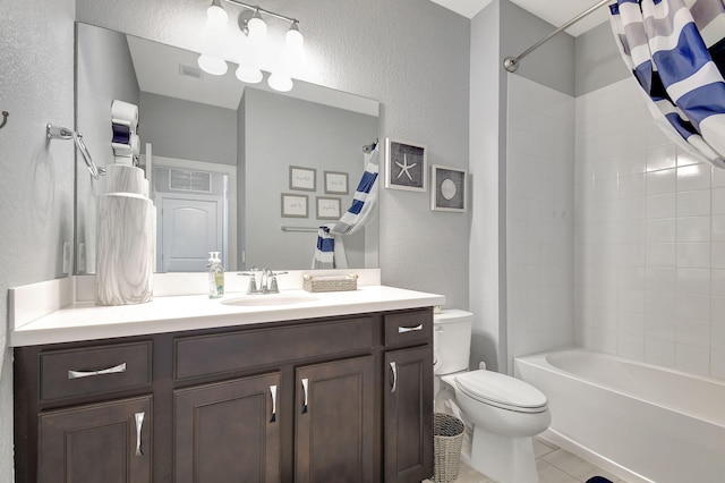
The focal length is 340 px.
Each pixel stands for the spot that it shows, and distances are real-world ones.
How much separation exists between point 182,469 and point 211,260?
795 millimetres

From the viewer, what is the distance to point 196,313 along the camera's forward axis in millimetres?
1041

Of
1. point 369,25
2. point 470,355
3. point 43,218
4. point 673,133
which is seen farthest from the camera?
point 470,355

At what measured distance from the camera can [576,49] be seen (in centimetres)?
266

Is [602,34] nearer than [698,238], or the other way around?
[698,238]

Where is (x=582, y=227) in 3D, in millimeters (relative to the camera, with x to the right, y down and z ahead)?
(1691, -109, 2609)

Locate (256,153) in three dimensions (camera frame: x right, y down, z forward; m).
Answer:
(-0.52, -0.43, 1.68)

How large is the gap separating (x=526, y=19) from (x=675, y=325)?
223cm

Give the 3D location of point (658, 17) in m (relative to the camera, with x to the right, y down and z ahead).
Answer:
(1.17, -0.89, 1.35)

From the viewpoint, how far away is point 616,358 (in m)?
2.32

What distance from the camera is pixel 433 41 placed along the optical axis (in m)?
2.23

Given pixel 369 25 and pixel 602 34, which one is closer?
pixel 369 25

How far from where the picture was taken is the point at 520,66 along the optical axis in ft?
7.66

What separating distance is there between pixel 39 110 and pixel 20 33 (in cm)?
21

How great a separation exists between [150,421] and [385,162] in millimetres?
1622

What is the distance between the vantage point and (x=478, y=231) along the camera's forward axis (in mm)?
2324

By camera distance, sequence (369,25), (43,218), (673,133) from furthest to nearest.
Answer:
1. (369,25)
2. (673,133)
3. (43,218)

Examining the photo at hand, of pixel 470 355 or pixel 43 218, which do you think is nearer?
pixel 43 218

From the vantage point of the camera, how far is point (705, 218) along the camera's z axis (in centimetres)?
199

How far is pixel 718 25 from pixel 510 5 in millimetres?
1314

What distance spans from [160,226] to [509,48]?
2361 mm

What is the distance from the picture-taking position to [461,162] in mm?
2373

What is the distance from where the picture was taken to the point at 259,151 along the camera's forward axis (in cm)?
169
